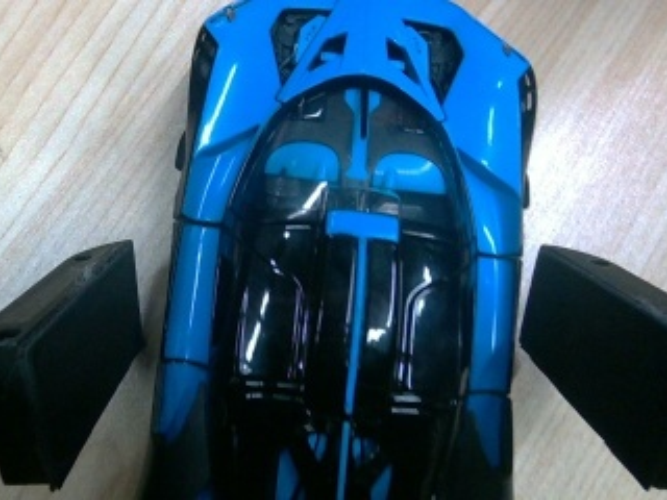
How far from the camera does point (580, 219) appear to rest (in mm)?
115

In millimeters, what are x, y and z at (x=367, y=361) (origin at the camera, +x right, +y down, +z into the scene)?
(5, 16, 65)

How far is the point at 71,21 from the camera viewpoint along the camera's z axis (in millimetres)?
107

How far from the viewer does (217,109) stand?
8.3 cm

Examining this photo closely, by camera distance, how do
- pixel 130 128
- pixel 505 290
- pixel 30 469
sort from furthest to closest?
pixel 130 128
pixel 505 290
pixel 30 469

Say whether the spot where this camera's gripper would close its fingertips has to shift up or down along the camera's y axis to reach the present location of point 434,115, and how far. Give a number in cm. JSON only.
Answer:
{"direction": "up", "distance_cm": 3.2}

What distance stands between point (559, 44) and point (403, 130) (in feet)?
0.216

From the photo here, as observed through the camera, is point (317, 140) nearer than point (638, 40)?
Yes

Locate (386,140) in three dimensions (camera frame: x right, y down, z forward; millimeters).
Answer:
(9, -20, 84)

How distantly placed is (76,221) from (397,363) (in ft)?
0.263

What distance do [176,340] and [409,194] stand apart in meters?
0.046

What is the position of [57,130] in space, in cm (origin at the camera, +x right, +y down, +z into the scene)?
(-6.7, -2.9, 10.3)

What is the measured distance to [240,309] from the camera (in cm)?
6.8

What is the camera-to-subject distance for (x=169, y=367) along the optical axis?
0.068 m

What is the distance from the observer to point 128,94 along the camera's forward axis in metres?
0.106

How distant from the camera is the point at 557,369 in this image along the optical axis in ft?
0.283

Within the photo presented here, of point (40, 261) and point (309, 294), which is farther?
point (40, 261)

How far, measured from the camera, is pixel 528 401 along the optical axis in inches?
4.25

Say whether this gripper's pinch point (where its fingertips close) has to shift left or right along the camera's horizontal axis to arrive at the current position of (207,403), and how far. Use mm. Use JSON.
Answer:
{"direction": "left", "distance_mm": 17}

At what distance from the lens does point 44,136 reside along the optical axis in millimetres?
102

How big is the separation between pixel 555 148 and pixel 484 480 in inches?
3.27

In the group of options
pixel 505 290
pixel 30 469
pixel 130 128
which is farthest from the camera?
pixel 130 128

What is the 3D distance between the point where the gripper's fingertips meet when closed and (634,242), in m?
0.074

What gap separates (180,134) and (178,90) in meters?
0.011

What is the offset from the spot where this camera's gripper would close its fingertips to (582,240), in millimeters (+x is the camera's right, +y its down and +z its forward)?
(61, -10, 1)

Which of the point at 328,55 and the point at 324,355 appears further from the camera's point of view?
the point at 328,55

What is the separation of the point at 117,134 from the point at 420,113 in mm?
70
